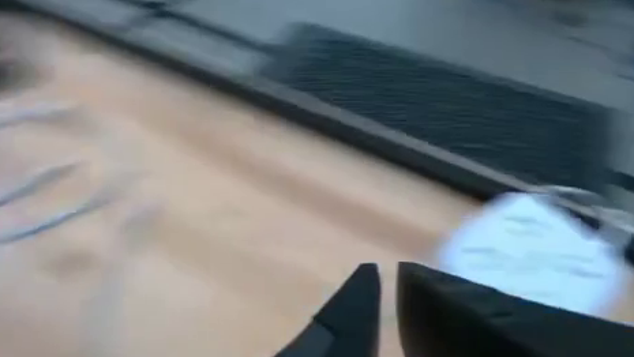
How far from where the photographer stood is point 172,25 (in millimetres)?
2011

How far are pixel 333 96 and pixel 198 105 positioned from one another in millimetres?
288

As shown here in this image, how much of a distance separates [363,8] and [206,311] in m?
1.989

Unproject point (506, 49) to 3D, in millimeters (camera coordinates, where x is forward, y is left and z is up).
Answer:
(1864, -806, 546)

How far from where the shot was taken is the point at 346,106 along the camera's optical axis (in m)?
0.706

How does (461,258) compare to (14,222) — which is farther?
(14,222)

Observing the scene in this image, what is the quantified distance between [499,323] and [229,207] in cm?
34.8

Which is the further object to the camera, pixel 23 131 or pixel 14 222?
pixel 23 131

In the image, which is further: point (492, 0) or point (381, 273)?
point (492, 0)

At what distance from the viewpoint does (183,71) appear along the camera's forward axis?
50.8 cm

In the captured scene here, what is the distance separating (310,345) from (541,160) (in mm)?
649

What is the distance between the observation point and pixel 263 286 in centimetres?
34.4

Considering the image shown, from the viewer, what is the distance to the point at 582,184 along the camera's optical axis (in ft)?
1.936

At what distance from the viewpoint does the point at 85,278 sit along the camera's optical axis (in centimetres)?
35.2

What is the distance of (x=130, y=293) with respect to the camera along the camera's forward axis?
343 mm

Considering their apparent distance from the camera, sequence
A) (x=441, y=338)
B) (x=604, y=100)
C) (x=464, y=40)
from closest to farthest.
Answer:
(x=441, y=338) → (x=604, y=100) → (x=464, y=40)

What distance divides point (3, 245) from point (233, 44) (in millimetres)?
1652

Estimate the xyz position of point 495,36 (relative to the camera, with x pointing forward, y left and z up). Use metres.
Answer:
(1.927, -0.783, 0.623)

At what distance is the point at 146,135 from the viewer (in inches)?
17.99

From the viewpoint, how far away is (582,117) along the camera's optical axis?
687mm

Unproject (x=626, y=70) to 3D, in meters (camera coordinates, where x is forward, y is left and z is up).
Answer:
(1.760, -1.270, 0.446)

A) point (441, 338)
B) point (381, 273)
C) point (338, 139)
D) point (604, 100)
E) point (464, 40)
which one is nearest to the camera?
point (441, 338)

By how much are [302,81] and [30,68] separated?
1.231 ft
